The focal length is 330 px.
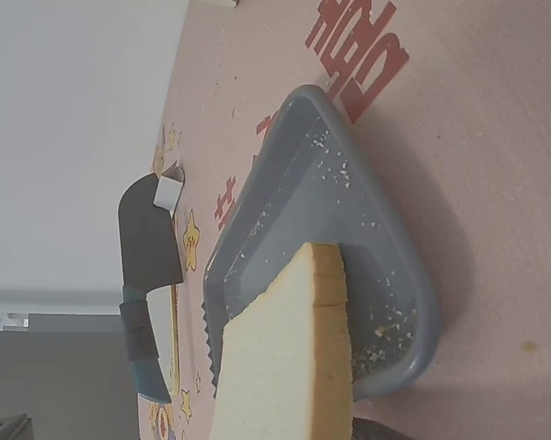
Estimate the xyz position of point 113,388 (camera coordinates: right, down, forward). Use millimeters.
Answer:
(-575, 621, 1011)

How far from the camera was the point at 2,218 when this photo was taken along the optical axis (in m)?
0.664

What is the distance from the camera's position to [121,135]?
571 mm

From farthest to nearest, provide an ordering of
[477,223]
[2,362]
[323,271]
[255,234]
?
1. [2,362]
2. [255,234]
3. [323,271]
4. [477,223]

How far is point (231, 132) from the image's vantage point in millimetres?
229

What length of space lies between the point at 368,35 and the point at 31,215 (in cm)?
87.3

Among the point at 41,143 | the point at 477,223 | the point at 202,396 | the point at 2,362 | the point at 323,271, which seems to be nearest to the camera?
the point at 477,223

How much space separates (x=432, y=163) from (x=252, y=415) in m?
0.103

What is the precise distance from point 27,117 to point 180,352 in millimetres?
490

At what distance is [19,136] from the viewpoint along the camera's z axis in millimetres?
489

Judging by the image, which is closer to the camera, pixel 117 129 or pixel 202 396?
pixel 202 396

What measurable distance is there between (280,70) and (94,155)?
0.565 meters

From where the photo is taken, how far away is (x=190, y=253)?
312mm

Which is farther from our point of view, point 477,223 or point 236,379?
point 236,379

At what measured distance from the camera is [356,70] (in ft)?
0.374

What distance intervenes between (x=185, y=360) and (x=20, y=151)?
1.780 ft

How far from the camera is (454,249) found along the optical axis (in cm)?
7.6

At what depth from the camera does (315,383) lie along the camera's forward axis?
0.085 metres

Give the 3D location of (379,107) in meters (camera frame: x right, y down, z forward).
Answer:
(0.033, -0.035, 0.103)

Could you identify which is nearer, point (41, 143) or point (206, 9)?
point (206, 9)

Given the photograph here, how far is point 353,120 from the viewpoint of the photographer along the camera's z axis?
116 millimetres

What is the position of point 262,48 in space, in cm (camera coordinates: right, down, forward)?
(-0.4, -10.0, 18.5)

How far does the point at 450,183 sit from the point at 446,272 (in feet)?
0.068
